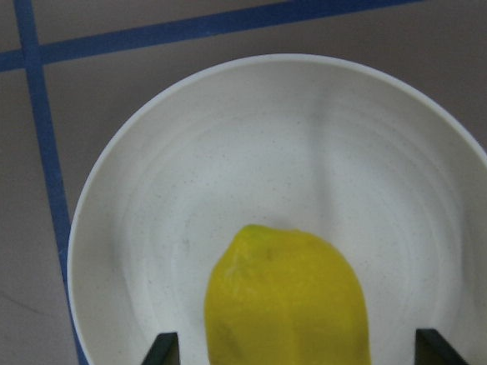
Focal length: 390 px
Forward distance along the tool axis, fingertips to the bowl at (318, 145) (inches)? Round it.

1 in.

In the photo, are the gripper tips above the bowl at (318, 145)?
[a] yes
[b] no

b

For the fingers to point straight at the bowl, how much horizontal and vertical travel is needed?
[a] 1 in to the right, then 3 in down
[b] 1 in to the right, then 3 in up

b

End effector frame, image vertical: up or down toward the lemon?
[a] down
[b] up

b

